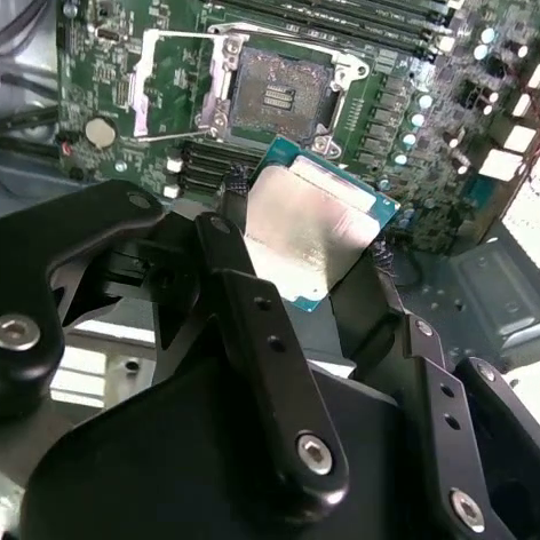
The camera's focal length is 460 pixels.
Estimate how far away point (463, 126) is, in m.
0.31
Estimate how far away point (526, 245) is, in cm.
27.5
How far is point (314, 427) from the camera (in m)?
0.07
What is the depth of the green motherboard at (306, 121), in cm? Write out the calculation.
Physical size ≈ 29.2 cm
Edge pixels: (61, 121), (492, 121)
Apparent size = 492 - 61 = 431 px
Distance from the camera = focal length × physical size / apparent size = 460 × 29.2 / 431 = 31.2 cm
